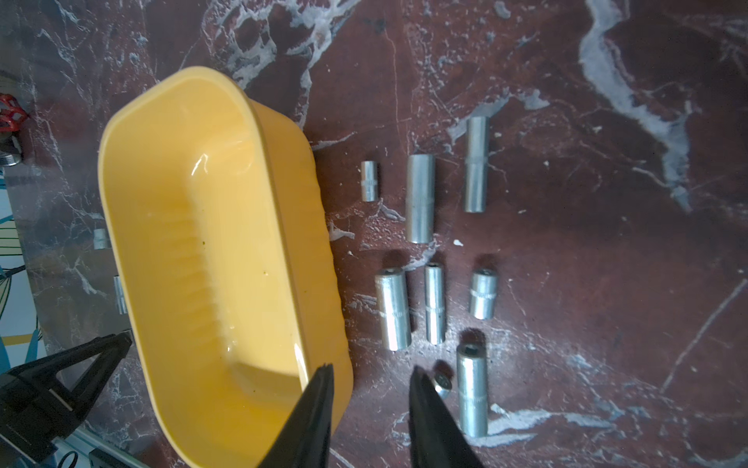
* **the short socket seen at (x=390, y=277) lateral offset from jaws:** right: 0.013 metres
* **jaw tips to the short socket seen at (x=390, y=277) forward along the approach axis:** 0.072 metres
